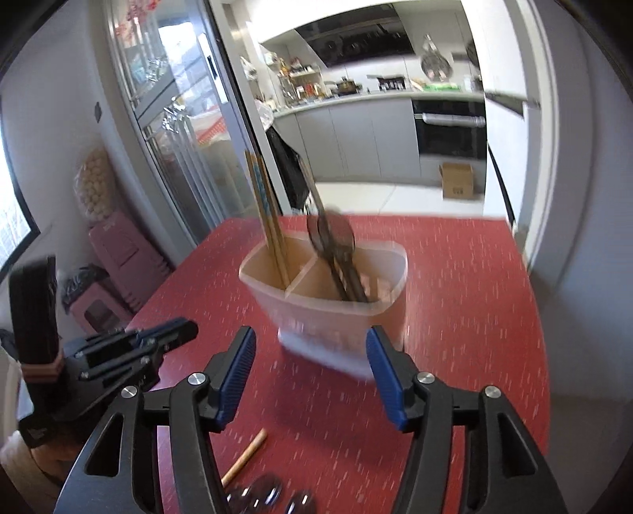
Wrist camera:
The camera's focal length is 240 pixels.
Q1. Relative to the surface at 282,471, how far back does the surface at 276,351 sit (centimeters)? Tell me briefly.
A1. Something like 12.4 centimeters.

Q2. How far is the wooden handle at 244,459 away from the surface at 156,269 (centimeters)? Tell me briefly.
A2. I'd say 148.7 centimeters.

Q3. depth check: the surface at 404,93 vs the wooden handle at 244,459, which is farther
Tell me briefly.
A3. The surface at 404,93, by depth.

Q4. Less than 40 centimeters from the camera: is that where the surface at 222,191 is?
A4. Nope.

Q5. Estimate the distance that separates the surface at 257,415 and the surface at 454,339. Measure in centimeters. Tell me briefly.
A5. Somewhere around 24.8 centimeters.

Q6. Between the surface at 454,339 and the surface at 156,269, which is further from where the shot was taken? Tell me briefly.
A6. It would be the surface at 156,269.

